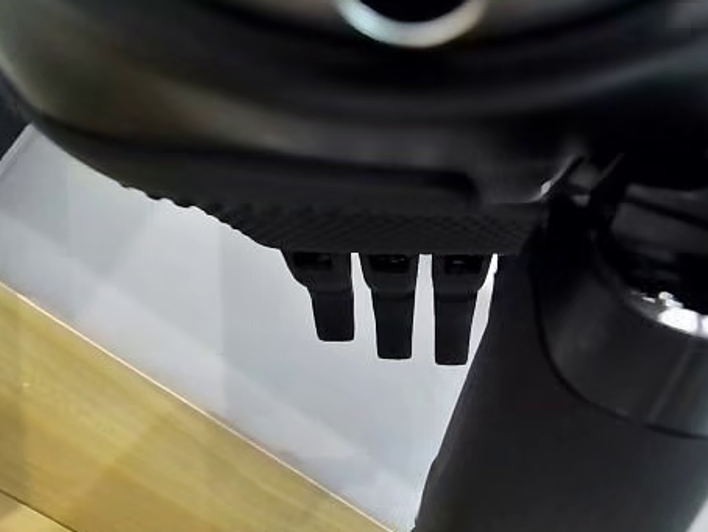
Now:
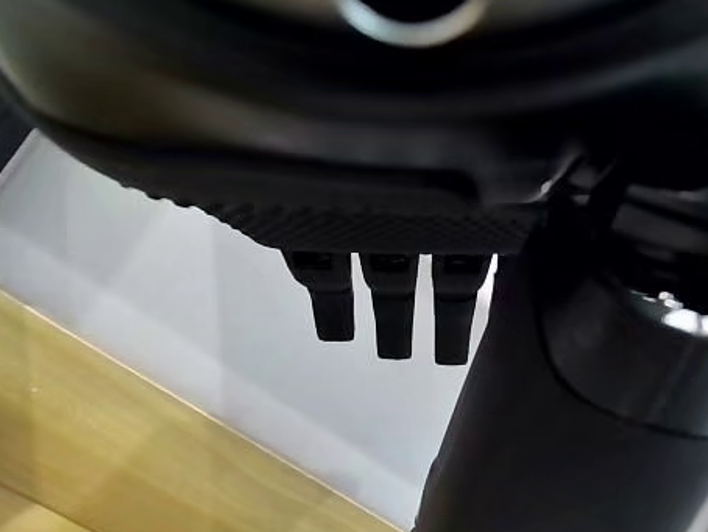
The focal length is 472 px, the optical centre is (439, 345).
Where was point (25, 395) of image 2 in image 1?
[16, 390]
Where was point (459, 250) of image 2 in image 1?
on the gripper
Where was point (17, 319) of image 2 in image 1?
[10, 309]
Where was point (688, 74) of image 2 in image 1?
on the gripper
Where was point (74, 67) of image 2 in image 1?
on the gripper
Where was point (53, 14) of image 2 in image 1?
on the gripper
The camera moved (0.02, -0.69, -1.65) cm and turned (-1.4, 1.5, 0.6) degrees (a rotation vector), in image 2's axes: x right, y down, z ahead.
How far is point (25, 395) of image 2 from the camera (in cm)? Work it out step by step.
Same point in image 1: (16, 390)
Lens distortion: small
Without the rotation = (16, 390) rotated by (1.4, -1.5, -0.6) degrees = (-5, 384)
Parallax in x = -5 - 25 = -30 px
Pixels from centre = -5 - 439 = -444 px
Depth = (focal length · move right - pixels from centre · move ahead) / parallax = (472 · 0.02 - (-444) · (-1.65)) / (-30) = (9.44 - 732.6) / (-30) = -723.16 / (-30) = 24.1 cm
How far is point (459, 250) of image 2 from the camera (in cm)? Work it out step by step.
Same point in image 1: it moves with the camera, so can't triangulate
Depth ≈ 7.3 cm
